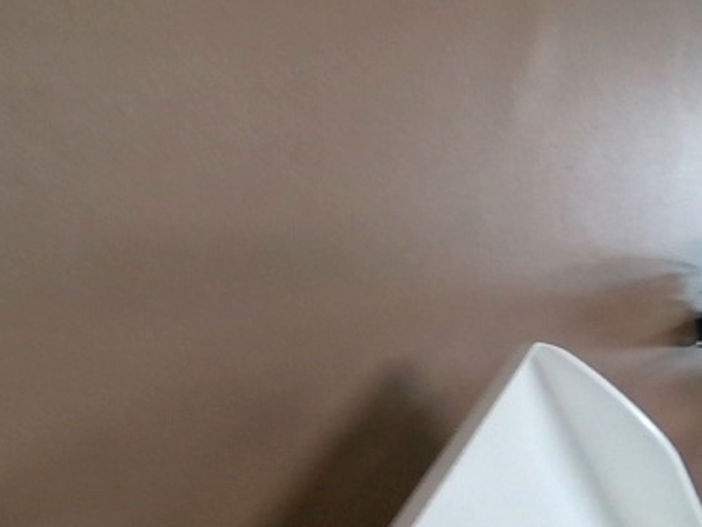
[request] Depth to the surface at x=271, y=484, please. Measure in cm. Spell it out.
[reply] Thirty-nine centimetres
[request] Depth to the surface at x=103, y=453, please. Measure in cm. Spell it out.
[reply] Thirty-two centimetres
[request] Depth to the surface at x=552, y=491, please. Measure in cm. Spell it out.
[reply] Forty-two centimetres
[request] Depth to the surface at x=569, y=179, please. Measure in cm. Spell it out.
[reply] Fifty-six centimetres
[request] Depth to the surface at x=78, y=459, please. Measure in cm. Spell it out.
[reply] Thirty-two centimetres
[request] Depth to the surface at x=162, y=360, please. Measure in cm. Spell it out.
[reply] Thirty-four centimetres
